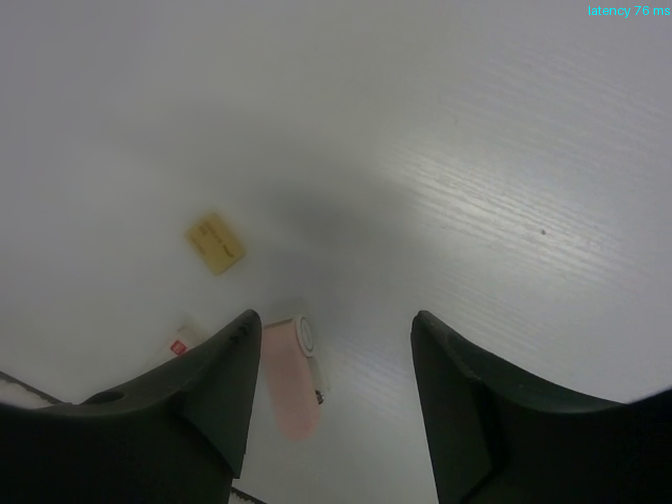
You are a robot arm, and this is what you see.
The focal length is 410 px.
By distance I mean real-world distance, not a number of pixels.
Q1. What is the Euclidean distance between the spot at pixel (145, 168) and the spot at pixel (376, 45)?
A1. 15.6 centimetres

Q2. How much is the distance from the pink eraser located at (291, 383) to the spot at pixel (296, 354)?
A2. 1.6 centimetres

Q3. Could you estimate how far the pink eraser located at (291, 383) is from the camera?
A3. 22.2 centimetres

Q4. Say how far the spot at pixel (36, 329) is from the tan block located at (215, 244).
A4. 14.9 centimetres

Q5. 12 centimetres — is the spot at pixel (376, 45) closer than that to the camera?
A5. No

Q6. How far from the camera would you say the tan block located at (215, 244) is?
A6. 24.3 centimetres

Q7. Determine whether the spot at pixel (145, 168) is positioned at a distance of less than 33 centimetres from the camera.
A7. Yes

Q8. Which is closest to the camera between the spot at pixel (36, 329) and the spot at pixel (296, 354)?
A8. The spot at pixel (296, 354)

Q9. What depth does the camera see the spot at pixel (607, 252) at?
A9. 22.5 centimetres

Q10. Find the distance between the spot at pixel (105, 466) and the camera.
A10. 5.5 centimetres

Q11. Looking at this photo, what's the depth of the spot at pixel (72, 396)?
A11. 28.0 centimetres

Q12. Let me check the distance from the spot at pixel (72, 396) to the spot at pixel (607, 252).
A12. 34.9 centimetres

